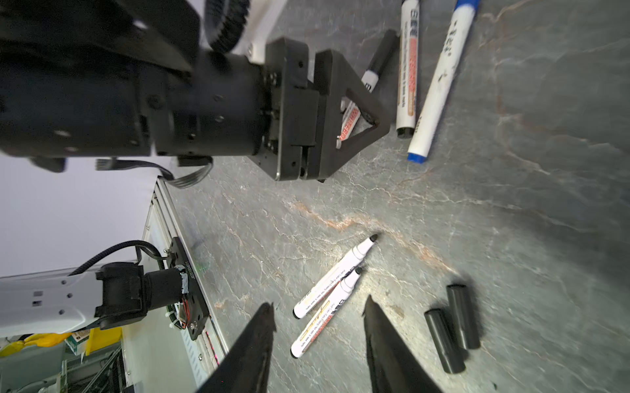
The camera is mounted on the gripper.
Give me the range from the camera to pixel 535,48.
I'd say 13.5 centimetres.
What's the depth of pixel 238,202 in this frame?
Estimated at 34.2 centimetres.
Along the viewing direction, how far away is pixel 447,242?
The depth is 16.0 centimetres.
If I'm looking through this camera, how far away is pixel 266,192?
Approximately 29.9 centimetres.
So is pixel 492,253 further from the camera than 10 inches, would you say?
Nope
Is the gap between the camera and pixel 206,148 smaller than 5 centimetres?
Nope
